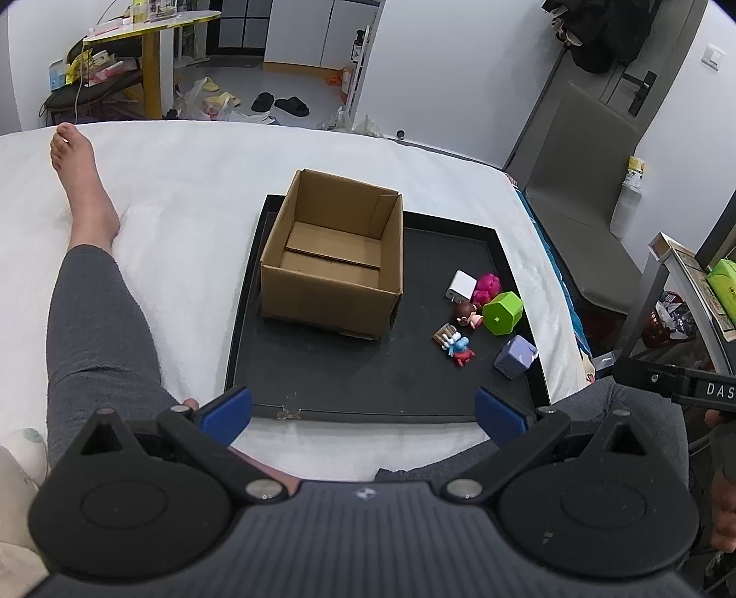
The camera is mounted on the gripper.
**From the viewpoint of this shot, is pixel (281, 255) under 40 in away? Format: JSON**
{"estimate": true}

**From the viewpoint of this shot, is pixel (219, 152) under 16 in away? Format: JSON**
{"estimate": false}

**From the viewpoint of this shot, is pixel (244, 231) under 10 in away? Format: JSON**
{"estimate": false}

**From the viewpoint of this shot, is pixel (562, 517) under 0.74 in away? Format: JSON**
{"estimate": false}

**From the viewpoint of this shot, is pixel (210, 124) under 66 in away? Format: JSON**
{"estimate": true}

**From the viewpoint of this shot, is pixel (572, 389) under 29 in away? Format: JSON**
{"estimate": true}

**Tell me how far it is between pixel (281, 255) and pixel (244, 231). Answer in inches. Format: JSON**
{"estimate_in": 4.1}

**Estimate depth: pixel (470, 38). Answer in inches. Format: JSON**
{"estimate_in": 46.0}

